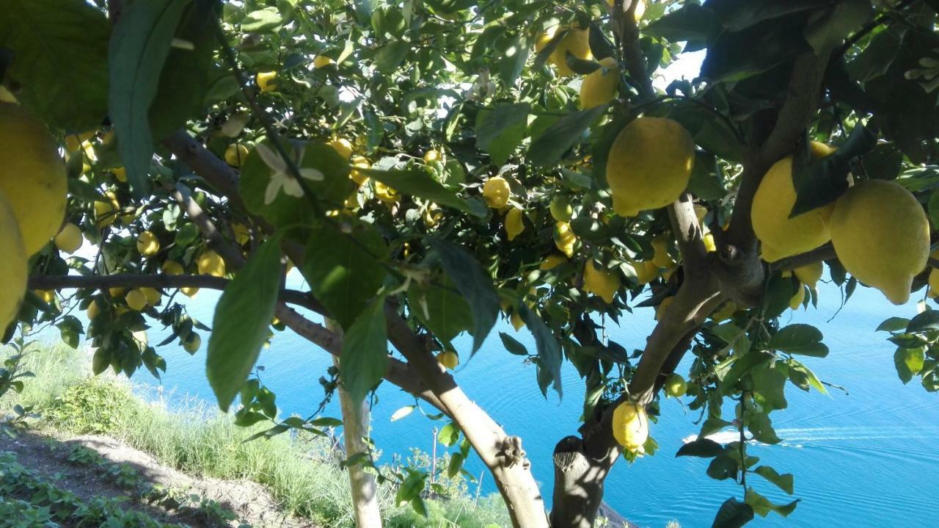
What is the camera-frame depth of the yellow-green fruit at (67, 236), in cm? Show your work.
Edges: (79, 227), (61, 251)
True size across the line of sight: about 5.3 cm
Size in pixels = sqrt((79 - 61)^2 + (251 - 227)^2) = 30 px
Focal length: about 630 px
Depth = focal length * true size / size in pixels = 630 * 5.3 / 30 = 111.3 cm
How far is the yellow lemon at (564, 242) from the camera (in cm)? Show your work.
Edges: (567, 222), (566, 256)
True size across the line of sight: about 6.5 cm
Size in pixels = sqrt((567 - 566)^2 + (256 - 222)^2) = 34 px
Depth = focal length * true size / size in pixels = 630 * 6.5 / 34 = 120.4 cm
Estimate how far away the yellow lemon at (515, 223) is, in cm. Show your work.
Edges: (511, 207), (516, 236)
True size across the line of sight: about 5.9 cm
Size in pixels = sqrt((516 - 511)^2 + (236 - 207)^2) = 29 px
Depth = focal length * true size / size in pixels = 630 * 5.9 / 29 = 128.2 cm
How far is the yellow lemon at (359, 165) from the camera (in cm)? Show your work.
Edges: (361, 155), (358, 185)
True size across the line of sight: about 5.2 cm
Size in pixels = sqrt((361 - 358)^2 + (185 - 155)^2) = 30 px
Depth = focal length * true size / size in pixels = 630 * 5.2 / 30 = 109.2 cm
